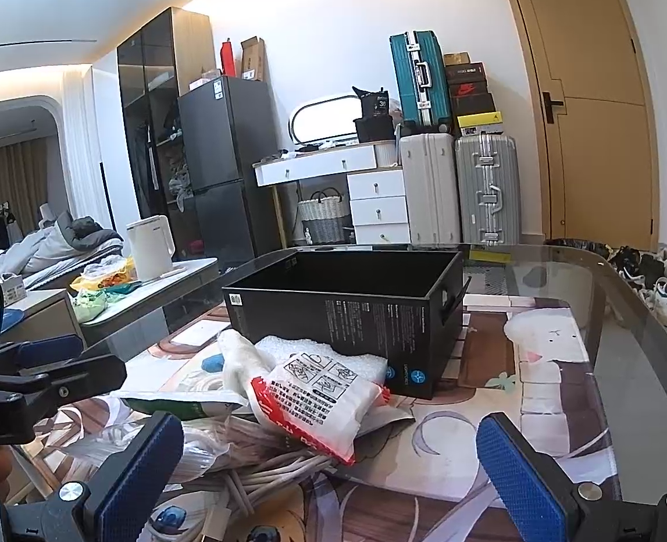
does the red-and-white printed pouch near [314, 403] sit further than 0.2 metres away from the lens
Nope

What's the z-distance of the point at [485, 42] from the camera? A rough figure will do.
Maybe 1.9 metres.

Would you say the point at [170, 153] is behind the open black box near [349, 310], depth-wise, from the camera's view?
Yep

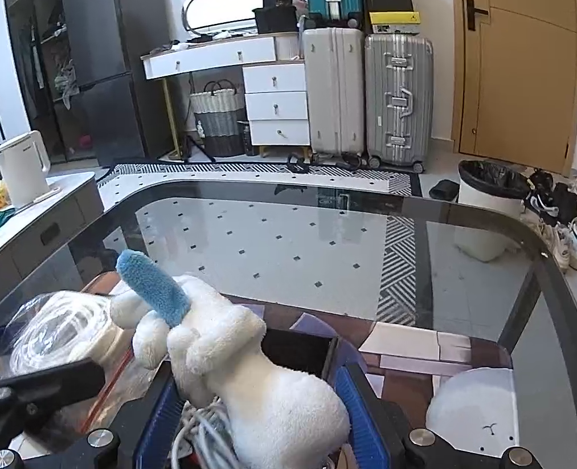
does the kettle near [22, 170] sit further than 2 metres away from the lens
Nope

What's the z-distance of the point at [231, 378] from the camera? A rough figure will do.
Maybe 0.1 metres.

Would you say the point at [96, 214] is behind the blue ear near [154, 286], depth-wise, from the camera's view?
Yep

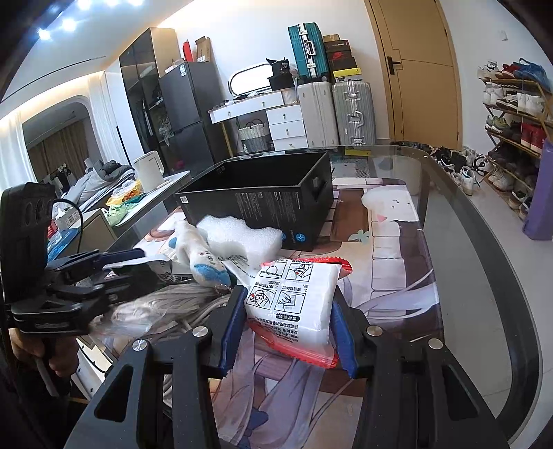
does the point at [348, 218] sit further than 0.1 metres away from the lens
Yep

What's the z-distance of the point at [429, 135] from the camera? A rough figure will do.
Maybe 1.8 metres.

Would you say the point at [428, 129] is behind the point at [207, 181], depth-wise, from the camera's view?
Yep

